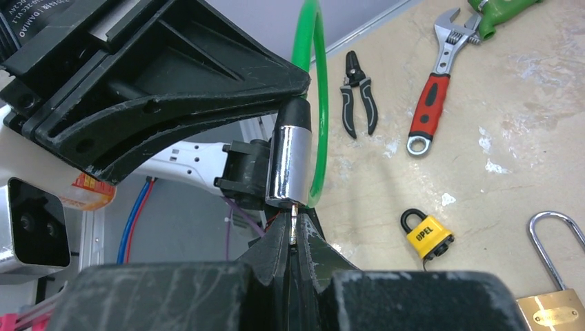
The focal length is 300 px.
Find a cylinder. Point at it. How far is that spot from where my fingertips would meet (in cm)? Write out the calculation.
Where the fingertips would meet: pixel (294, 222), depth ≈ 14.8 cm
Cylinder: pixel (289, 163), depth ≈ 14.8 cm
Ahead = object depth - fingertip depth = 14.8 - 14.8 = 0.0 cm
Right of the fingertips ≈ -0.2 cm
Down from the fingertips ≈ -2.9 cm
Total distance = sqrt(ahead^2 + right^2 + down^2) = sqrt(0.0^2 + (-0.2)^2 + (-2.9)^2) = 2.9 cm
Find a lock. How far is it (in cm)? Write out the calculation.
Pixel: (429, 237)
Opposite edges: (410, 209), (442, 254)
Size in pixels = sqrt((442 - 410)^2 + (254 - 209)^2) = 55 px
Real size ≈ 6.7 cm
Distance from the camera = focal length * real size / size in pixels = 300 * 6.7 / 55 = 36.5 cm
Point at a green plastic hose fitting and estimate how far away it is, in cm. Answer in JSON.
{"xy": [494, 18], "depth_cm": 43.0}
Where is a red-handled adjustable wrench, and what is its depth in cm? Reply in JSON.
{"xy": [454, 34], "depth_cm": 45.7}
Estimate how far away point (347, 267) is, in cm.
8.1
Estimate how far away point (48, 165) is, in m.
0.14
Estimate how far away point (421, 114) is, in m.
0.43
